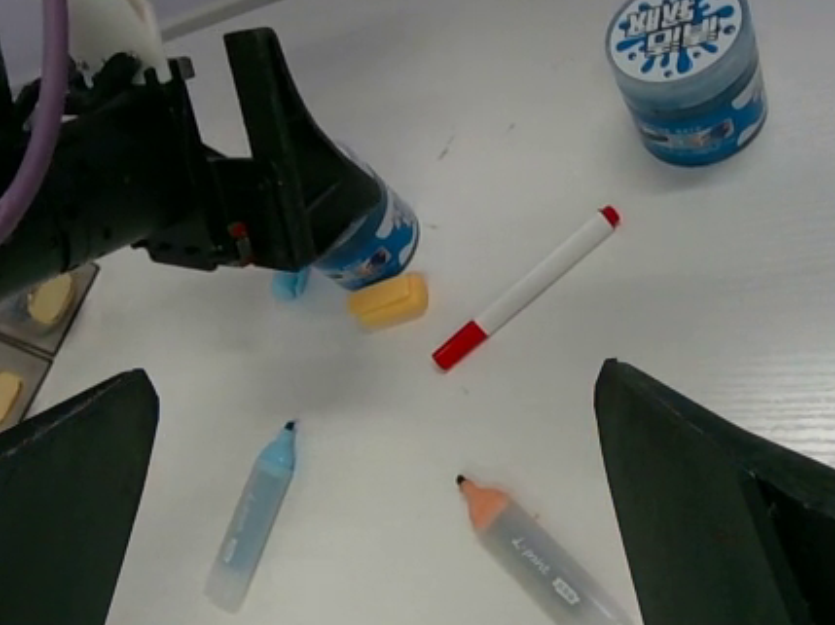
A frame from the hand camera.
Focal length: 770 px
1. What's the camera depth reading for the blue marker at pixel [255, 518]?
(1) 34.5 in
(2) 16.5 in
2
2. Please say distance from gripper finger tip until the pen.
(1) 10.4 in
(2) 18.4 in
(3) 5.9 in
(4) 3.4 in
1
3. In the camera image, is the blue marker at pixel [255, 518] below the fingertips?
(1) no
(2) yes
2
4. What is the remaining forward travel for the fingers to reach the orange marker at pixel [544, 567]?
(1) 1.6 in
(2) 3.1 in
1
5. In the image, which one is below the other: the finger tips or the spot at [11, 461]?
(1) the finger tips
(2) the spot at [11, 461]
2
